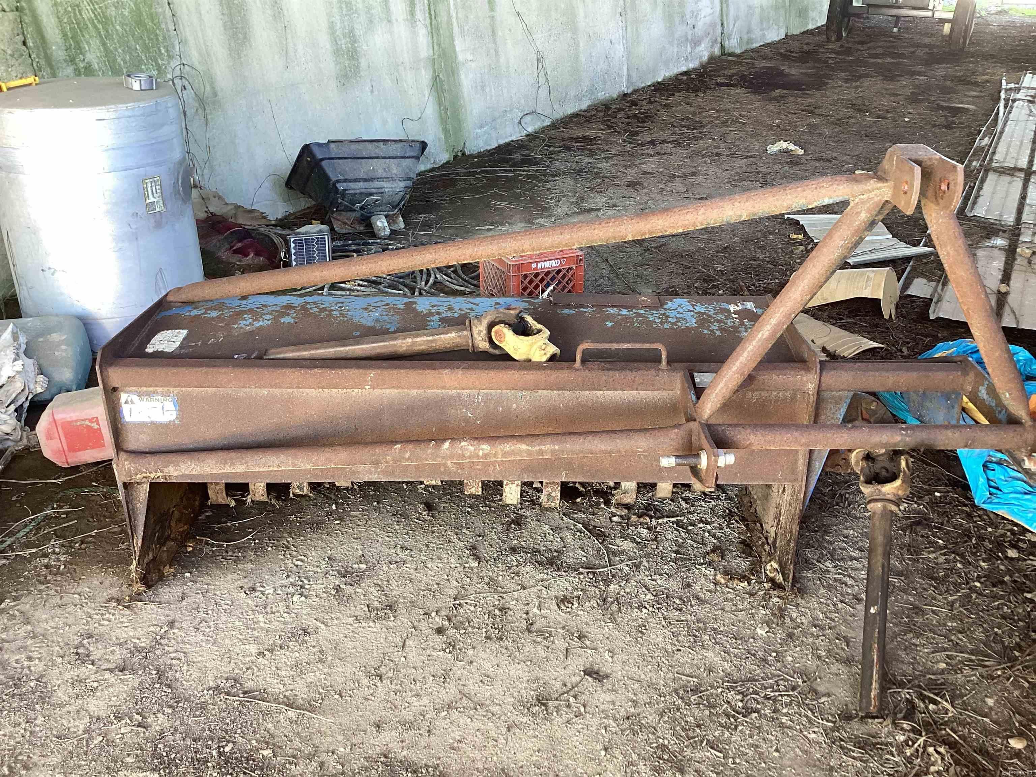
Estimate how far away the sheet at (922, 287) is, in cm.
421.5
